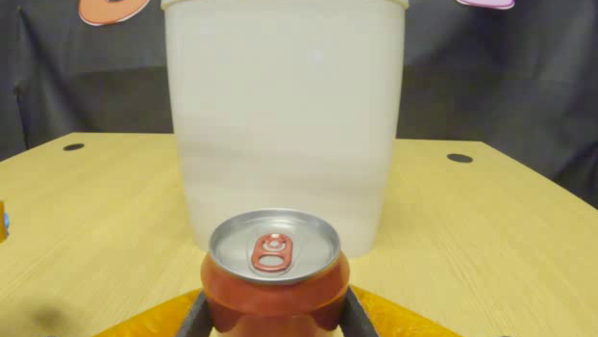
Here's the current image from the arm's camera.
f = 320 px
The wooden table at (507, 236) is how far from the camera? 30.3 centimeters
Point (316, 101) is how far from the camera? 22.1 centimeters
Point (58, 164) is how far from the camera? 49.6 centimeters
